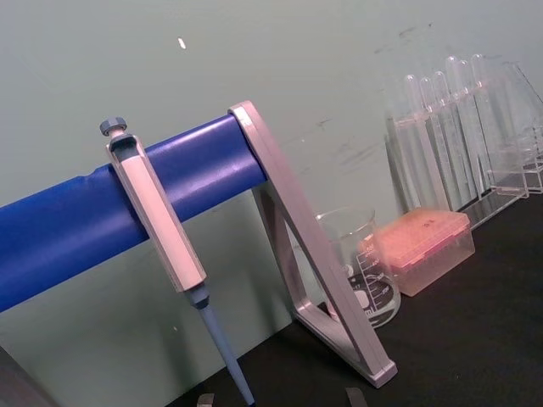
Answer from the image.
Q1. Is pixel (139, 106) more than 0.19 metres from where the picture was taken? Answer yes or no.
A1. Yes.

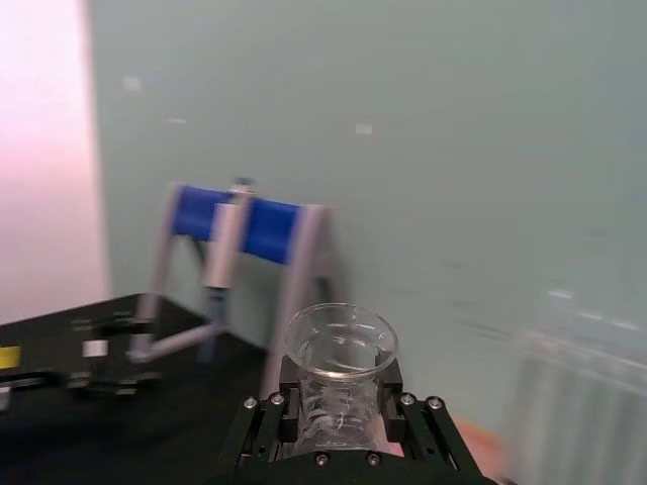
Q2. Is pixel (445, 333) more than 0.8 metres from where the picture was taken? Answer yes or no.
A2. No.

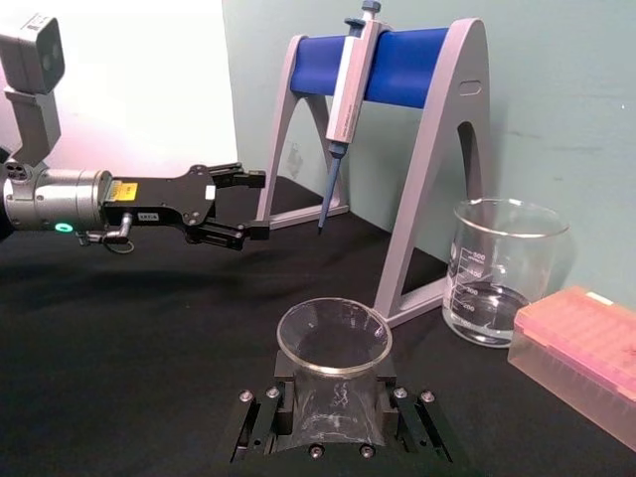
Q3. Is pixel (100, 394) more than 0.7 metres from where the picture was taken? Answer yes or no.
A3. No.

